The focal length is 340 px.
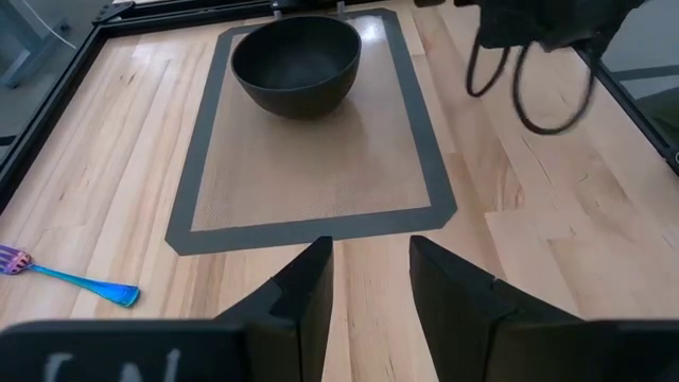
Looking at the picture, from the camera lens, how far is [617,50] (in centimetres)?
167.0

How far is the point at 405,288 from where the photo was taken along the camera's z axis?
0.973ft

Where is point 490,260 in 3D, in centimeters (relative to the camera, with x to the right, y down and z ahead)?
(13.2, 5.9, 30.4)

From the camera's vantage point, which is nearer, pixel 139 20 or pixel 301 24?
pixel 301 24

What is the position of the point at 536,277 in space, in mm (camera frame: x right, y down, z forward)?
(166, 71, 291)

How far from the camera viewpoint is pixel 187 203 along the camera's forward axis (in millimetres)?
373

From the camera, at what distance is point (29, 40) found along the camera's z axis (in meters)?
2.33

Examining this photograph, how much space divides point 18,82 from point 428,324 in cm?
310.5

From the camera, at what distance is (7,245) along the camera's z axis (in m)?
0.36

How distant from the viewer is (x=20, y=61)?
7.498 feet

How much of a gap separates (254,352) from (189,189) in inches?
15.01

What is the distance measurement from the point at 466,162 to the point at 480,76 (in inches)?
5.93

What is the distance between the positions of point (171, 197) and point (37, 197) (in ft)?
0.56

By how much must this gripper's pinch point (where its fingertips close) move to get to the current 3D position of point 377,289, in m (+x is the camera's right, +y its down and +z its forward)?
(0.020, 0.063, 0.189)

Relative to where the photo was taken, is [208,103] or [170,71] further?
[170,71]

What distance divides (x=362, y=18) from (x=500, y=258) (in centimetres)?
44.1

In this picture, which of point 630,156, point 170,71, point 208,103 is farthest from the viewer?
point 170,71

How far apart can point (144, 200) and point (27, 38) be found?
293.3cm

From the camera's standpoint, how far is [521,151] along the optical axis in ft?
1.22

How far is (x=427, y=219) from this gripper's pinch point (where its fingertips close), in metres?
0.23

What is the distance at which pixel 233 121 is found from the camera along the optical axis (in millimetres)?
443

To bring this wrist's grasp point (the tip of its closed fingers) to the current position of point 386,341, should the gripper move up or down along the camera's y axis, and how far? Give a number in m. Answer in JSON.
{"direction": "down", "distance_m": 0.098}

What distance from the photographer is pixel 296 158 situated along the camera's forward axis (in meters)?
0.40

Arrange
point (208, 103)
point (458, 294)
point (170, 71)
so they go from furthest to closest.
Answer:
point (170, 71)
point (208, 103)
point (458, 294)

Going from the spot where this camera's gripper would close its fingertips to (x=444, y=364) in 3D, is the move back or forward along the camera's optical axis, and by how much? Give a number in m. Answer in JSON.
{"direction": "back", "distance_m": 0.029}

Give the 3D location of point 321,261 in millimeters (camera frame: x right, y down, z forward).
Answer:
(-5, 17, 86)
